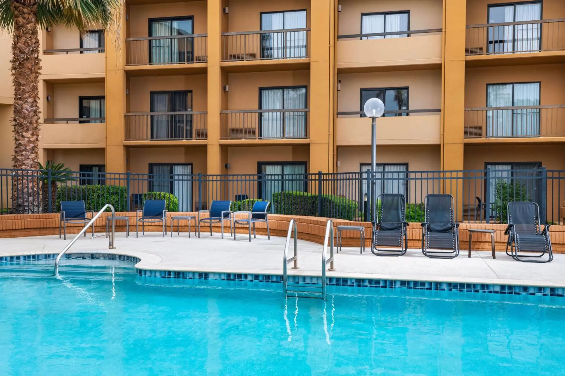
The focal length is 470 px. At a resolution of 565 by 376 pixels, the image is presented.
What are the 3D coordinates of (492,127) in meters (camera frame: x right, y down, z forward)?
(6.83, -1.98, 15.21)

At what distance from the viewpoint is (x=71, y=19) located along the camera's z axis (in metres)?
13.7

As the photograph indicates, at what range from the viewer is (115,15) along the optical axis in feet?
46.0

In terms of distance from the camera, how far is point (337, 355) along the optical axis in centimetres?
452

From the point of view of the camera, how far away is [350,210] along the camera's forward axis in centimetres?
1145

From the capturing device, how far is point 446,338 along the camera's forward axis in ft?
16.3

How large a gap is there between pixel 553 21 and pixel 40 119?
18.8 metres

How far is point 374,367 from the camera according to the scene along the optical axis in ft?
13.9

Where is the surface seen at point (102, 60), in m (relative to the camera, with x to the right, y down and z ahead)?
(-6.84, -4.86, 17.78)

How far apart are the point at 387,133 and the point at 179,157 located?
25.9 feet

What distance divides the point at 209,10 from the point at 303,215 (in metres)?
8.68

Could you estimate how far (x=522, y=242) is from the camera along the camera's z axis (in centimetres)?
834

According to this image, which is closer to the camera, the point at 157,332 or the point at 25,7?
the point at 157,332

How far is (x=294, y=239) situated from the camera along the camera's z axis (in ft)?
23.0

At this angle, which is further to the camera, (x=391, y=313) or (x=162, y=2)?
(x=162, y=2)

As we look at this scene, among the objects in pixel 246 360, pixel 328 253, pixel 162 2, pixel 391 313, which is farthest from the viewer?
pixel 162 2

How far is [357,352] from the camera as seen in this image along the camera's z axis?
4.61 m

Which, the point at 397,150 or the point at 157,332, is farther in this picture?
the point at 397,150

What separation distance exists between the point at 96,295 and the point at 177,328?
2.01 meters

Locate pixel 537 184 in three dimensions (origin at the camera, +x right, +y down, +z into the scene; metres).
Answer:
(9.11, -0.11, 16.73)

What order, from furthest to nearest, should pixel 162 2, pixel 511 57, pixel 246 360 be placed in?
pixel 162 2 > pixel 511 57 > pixel 246 360

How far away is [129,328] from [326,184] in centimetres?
817

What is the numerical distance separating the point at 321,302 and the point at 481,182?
468 inches
